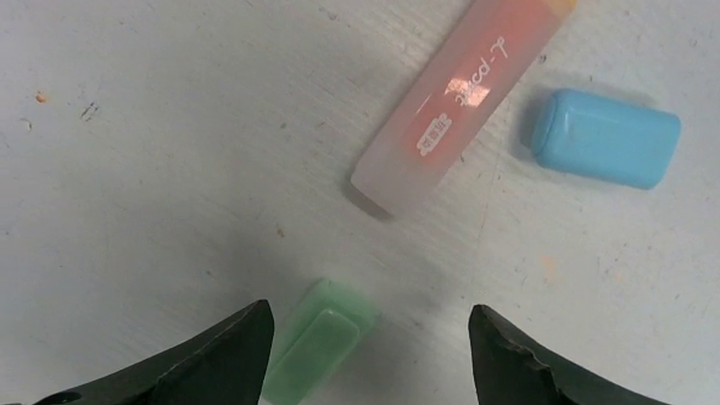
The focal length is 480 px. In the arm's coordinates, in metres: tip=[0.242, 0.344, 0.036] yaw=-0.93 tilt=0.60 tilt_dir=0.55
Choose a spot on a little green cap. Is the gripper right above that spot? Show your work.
Little green cap: at (314, 342)
Going straight down, the gripper lands at: (369, 295)
Gap right in the image ≈ -0.018 m
Gap up in the image ≈ -0.009 m
Image right, in the arm's axes = (cos(yaw), sin(yaw)) = (cos(-0.93), sin(-0.93)) = (0.598, -0.802)
Image up, in the arm's axes = (-sin(yaw), cos(yaw)) = (0.802, 0.598)
Move = gap right × image right + gap up × image up = -0.018 × (0.598, -0.802) + (-0.009) × (0.802, 0.598) = (-0.018, 0.009) m
Target = tip + move = (0.242, 0.344) + (-0.018, 0.009) = (0.224, 0.353) m
Distance to move = √((-0.018)² + 0.009²) = 0.02012 m
Lined up (within 0.02 m)? 0.02012 ≥ 0.02, so no
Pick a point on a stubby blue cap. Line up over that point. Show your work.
Stubby blue cap: at (606, 137)
Going straight down, the gripper lands at: (369, 295)
Gap right in the image ≈ 0.069 m
Gap up in the image ≈ 0.056 m
Image right, in the arm's axes = (cos(yaw), sin(yaw)) = (cos(-0.93), sin(-0.93)) = (0.598, -0.802)
Image up, in the arm's axes = (-sin(yaw), cos(yaw)) = (0.802, 0.598)
Move = gap right × image right + gap up × image up = 0.069 × (0.598, -0.802) + 0.056 × (0.802, 0.598) = (0.086, -0.022) m
Target = tip + move = (0.242, 0.344) + (0.086, -0.022) = (0.328, 0.322) m
Distance to move = √(0.086² + (-0.022)²) = 0.089 m
Lined up already (within 0.02 m)? 0.089 ≥ 0.02, so no
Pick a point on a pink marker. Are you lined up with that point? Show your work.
Pink marker: at (470, 79)
Going straight down, the gripper lands at: (369, 295)
Gap right in the image ≈ 0.029 m
Gap up in the image ≈ 0.071 m
Image right, in the arm's axes = (cos(yaw), sin(yaw)) = (cos(-0.93), sin(-0.93)) = (0.598, -0.802)
Image up, in the arm's axes = (-sin(yaw), cos(yaw)) = (0.802, 0.598)
Move = gap right × image right + gap up × image up = 0.029 × (0.598, -0.802) + 0.071 × (0.802, 0.598) = (0.074, 0.019) m
Target = tip + move = (0.242, 0.344) + (0.074, 0.019) = (0.316, 0.363) m
Distance to move = √(0.074² + 0.019²) = 0.076 m
Lined up (within 0.02 m)? 0.076 ≥ 0.02, so no
